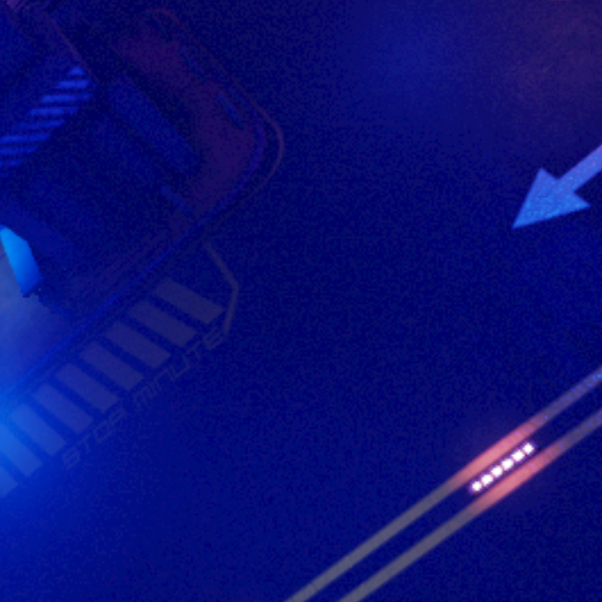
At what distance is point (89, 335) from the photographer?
52.3 feet

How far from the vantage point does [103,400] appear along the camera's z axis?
1497cm

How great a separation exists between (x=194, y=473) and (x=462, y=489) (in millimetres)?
4856

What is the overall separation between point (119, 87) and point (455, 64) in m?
6.67

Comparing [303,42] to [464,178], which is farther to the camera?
[303,42]

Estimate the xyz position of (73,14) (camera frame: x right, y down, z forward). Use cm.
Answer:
(-532, -663, 1641)

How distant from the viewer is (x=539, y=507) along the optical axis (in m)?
10.7

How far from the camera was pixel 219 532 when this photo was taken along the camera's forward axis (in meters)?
12.6

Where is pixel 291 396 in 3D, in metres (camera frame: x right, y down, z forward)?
(-0.24, 1.72, 13.13)

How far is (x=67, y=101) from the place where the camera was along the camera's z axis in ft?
46.9

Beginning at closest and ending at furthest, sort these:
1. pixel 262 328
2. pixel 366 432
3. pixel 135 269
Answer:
pixel 366 432 < pixel 262 328 < pixel 135 269

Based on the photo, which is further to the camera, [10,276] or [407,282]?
[10,276]

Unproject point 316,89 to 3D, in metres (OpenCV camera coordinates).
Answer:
(0.25, -4.62, 16.12)

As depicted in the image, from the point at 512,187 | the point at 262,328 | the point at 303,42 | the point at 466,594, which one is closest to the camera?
the point at 466,594

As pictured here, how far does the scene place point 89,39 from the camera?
52.3ft

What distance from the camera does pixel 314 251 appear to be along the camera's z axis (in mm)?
14287

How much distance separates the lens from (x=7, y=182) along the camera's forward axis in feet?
48.5

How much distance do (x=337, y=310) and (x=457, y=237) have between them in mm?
2451

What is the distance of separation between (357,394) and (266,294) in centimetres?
294

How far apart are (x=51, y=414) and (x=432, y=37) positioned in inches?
446

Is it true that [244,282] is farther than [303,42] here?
No

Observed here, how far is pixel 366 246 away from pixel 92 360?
6511mm

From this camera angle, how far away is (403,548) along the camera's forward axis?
11219 mm
